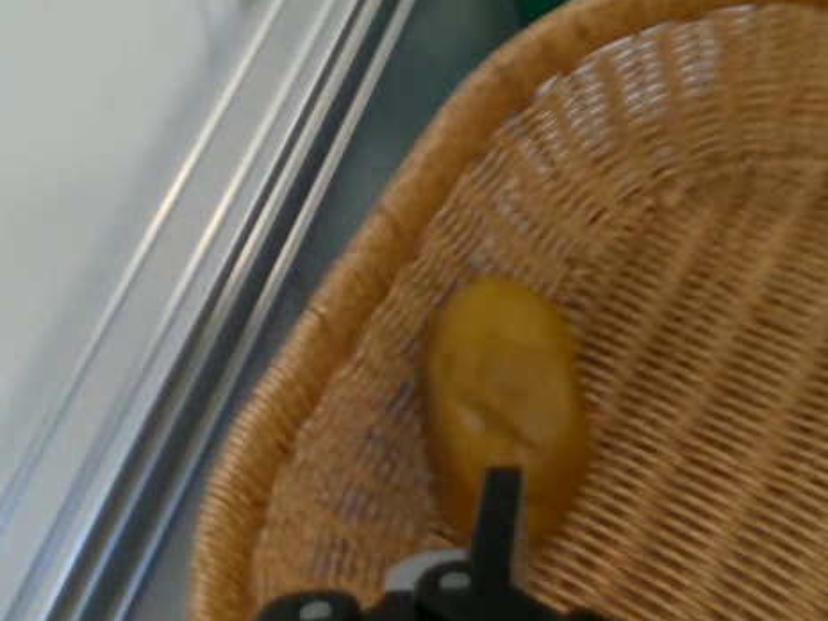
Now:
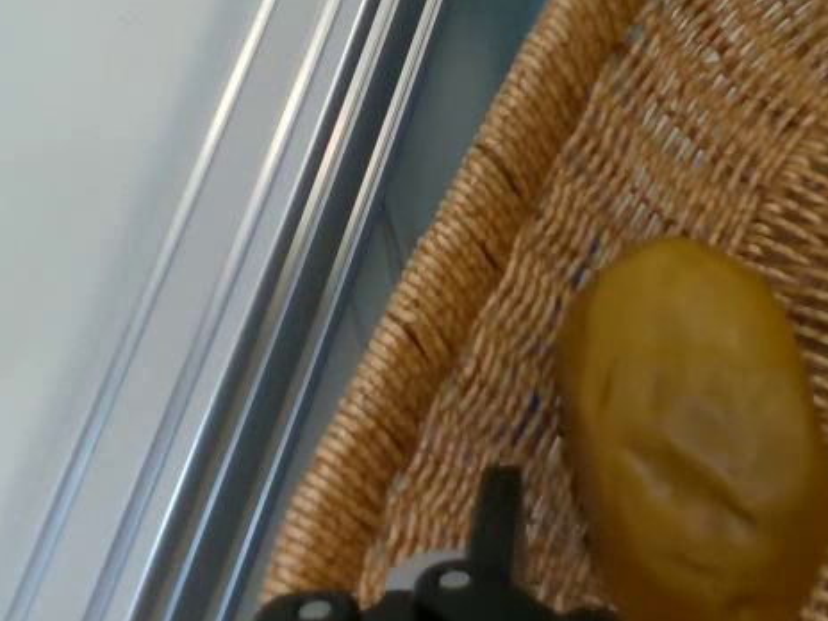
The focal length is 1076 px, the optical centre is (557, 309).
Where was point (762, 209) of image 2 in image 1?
[571, 273]
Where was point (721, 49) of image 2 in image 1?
[550, 164]
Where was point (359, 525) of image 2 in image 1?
[277, 444]
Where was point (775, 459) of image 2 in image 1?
[550, 411]
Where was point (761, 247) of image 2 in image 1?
[568, 297]
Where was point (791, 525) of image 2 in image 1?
[556, 453]
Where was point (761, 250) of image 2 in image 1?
[567, 299]
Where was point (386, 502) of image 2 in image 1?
[296, 433]
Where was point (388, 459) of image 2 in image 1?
[300, 402]
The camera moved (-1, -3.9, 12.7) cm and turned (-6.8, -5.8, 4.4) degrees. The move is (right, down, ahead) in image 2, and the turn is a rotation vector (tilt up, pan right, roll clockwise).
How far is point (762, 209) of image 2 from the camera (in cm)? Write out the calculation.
Match in image 1: (571, 273)
Lens distortion: small
Corrected for the turn = (571, 273) rotated by (6.8, 5.8, -4.4) degrees = (673, 138)
Disparity in x = 673 - 762 = -89 px
Pixels from centre = 673 - 557 = 116 px
Depth = (focal length * move right - pixels from centre * move ahead) / disparity = (1076 * (-1) - 116 * 12.7) / (-89) = (-1076 - 1473.2) / (-89) = -2549.2 / (-89) = 28.6 cm
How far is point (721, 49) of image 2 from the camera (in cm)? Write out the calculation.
Match in image 1: (550, 164)
Lens distortion: small
Corrected for the turn = (550, 164) rotated by (6.8, 5.8, -4.4) degrees = (644, 27)
Disparity in x = 644 - 721 = -77 px
Pixels from centre = 644 - 557 = 87 px
Depth = (focal length * move right - pixels from centre * move ahead) / disparity = (1076 * (-1) - 87 * 12.7) / (-77) = (-1076 - 1104.9) / (-77) = -2180.9 / (-77) = 28.3 cm
